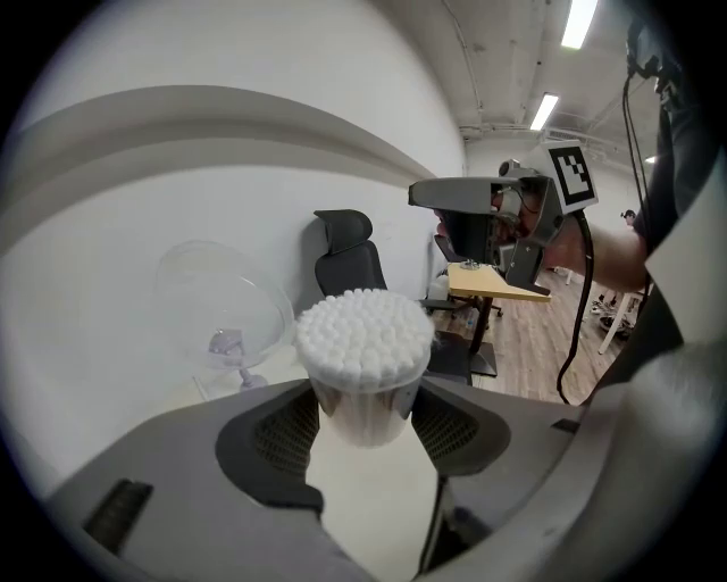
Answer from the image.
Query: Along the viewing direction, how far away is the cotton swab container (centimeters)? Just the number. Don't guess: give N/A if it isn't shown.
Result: 5.5
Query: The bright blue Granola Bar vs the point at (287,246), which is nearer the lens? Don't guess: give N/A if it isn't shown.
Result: N/A
